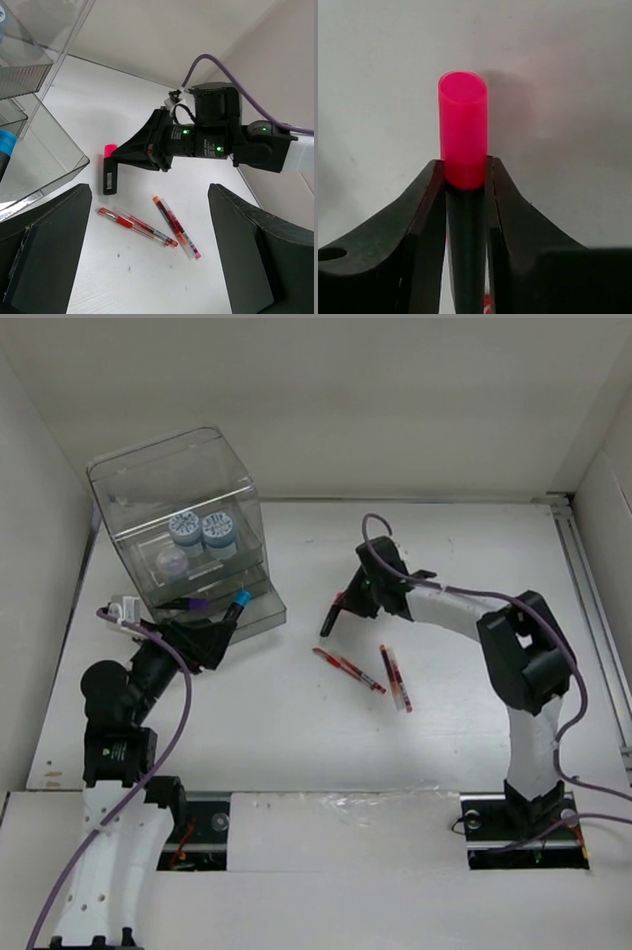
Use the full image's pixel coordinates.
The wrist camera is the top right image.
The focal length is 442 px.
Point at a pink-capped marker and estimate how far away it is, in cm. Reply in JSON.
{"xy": [464, 119], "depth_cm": 13.5}
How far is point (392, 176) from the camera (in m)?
0.230
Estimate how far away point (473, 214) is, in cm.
15.2
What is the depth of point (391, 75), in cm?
20.3
